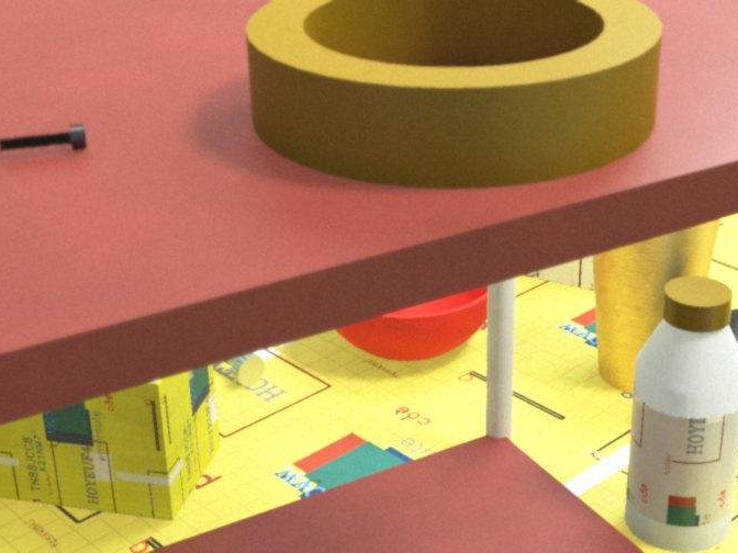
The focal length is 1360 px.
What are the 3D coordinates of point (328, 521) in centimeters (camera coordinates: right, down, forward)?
(-1.9, 11.5, 63.9)

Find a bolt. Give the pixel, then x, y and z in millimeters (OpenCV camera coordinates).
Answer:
(47, 139), at (-77, -33, 330)

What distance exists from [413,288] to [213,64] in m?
0.14

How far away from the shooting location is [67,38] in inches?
16.49

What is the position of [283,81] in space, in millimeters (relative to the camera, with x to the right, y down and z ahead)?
(-20, -45, 316)

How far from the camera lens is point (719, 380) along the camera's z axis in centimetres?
59.5

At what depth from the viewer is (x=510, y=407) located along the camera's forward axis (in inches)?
27.28

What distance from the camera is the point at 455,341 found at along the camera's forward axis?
775 millimetres

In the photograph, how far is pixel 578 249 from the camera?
304mm

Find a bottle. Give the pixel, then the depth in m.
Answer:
[686,421], 0.601 m

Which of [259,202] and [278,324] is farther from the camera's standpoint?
[259,202]

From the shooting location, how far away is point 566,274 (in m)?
0.88

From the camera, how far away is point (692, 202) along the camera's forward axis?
0.32 m

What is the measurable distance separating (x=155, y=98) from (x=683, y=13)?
0.17 meters

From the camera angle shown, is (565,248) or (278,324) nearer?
(278,324)

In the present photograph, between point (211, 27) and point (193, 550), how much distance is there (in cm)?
28.4

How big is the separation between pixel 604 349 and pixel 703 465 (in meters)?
0.16

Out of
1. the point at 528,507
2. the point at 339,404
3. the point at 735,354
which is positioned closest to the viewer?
the point at 735,354

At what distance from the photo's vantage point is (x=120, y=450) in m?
0.65
